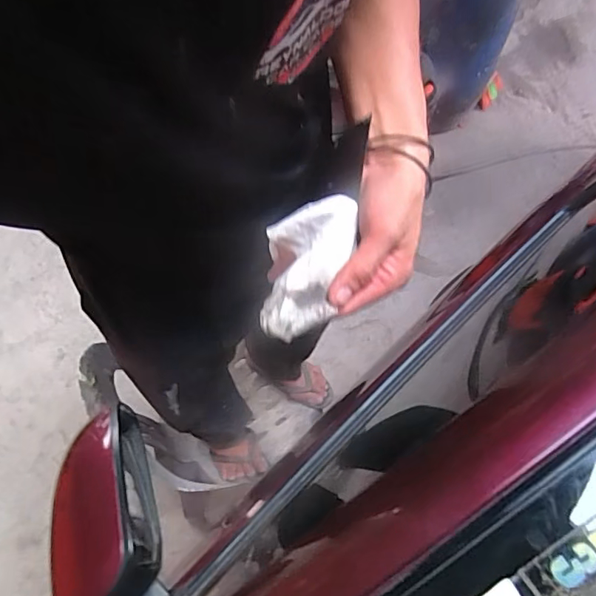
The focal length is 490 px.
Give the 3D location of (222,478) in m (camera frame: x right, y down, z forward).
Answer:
(-0.183, 0.440, 1.192)

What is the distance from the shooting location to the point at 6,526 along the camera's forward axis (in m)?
1.471

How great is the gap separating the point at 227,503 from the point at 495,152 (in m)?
1.838

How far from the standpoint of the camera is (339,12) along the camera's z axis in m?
0.318

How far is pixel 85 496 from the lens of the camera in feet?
1.867

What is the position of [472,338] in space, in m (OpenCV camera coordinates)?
(0.350, 0.081, 0.975)

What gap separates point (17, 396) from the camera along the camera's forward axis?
65.86 inches

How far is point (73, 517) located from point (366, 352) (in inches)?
54.14

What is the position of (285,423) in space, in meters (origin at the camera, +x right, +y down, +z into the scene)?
(-0.034, 0.327, 1.273)

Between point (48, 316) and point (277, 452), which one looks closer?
point (277, 452)

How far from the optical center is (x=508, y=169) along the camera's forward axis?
2.152m

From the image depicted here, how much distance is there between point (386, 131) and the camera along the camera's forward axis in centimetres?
39.4

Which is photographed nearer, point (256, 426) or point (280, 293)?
point (280, 293)

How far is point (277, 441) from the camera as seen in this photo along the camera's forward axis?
1247mm

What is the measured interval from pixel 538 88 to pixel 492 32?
0.881 m

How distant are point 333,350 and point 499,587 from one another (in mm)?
1555

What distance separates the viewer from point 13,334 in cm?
176.6

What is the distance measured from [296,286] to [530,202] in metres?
2.007

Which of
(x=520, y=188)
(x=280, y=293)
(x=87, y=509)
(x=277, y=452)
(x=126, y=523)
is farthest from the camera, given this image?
(x=520, y=188)

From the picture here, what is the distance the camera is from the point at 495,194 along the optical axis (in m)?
2.105

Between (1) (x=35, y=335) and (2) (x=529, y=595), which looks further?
(1) (x=35, y=335)

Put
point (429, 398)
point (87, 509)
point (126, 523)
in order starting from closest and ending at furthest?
1. point (126, 523)
2. point (87, 509)
3. point (429, 398)

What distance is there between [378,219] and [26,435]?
1655 millimetres
